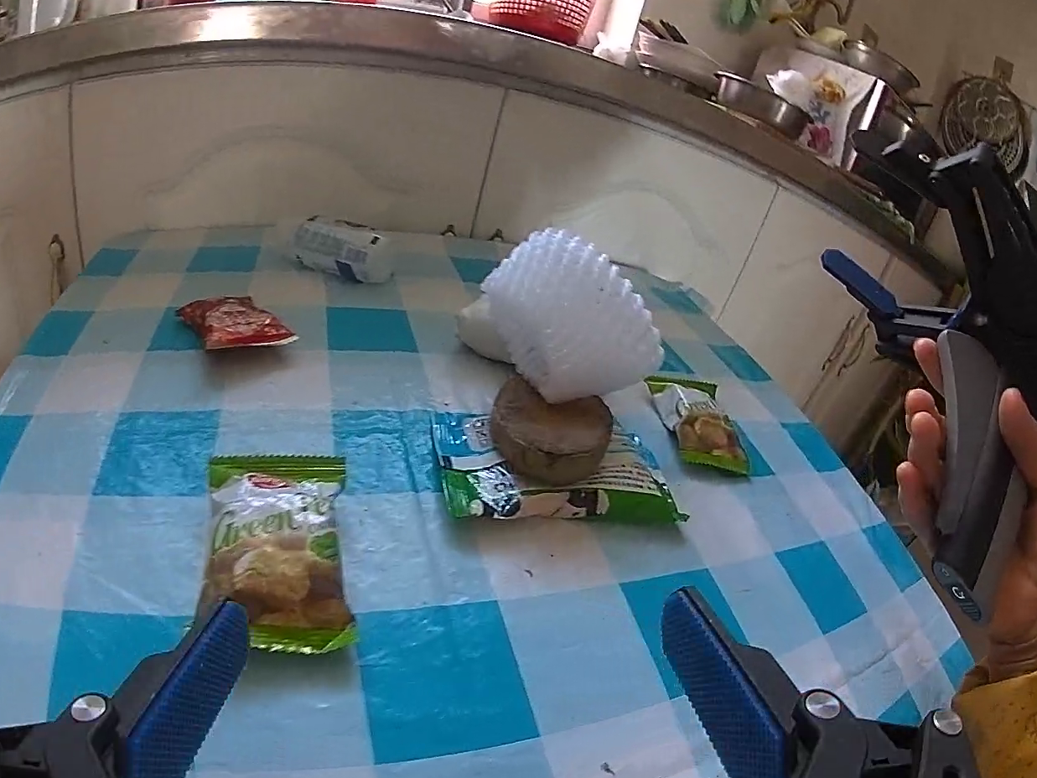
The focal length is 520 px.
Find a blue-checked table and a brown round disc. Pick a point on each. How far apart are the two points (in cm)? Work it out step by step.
Blue-checked table: pixel (463, 744), depth ≈ 14.6 cm
Brown round disc: pixel (551, 438), depth ≈ 22.1 cm
Difference across the image ≈ 10.7 cm
Depth difference = 22.1 - 14.6 = 7.5 cm
Straight-line distance = sqrt(difference across the image^2 + depth difference^2) = sqrt(10.7^2 + 7.5^2) = 13.1 cm
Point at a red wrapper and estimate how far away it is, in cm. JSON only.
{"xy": [232, 323], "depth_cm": 26.6}
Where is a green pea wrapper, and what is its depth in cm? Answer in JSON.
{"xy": [278, 543], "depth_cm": 16.6}
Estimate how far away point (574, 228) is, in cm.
51.8
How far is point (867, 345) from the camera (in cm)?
80.3
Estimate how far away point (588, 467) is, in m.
0.223
